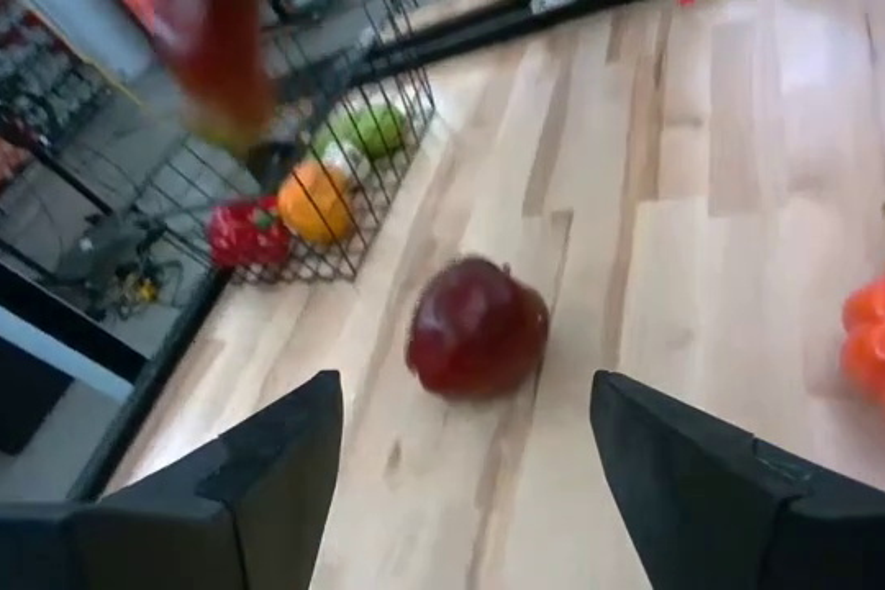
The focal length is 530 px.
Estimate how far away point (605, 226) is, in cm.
36.4
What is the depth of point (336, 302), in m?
0.455
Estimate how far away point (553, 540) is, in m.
0.260
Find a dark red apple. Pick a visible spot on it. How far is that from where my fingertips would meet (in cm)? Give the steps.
Where the fingertips would meet: pixel (470, 392), depth ≈ 11.0 cm
Dark red apple: pixel (476, 344), depth ≈ 28.4 cm
Ahead = object depth - fingertip depth = 28.4 - 11.0 = 17.4 cm
Right of the fingertips ≈ 1.9 cm
Down from the fingertips ≈ 0.5 cm
Distance = √(ahead² + right² + down²) = √(17.4² + 1.9² + 0.5²) = 17.5 cm
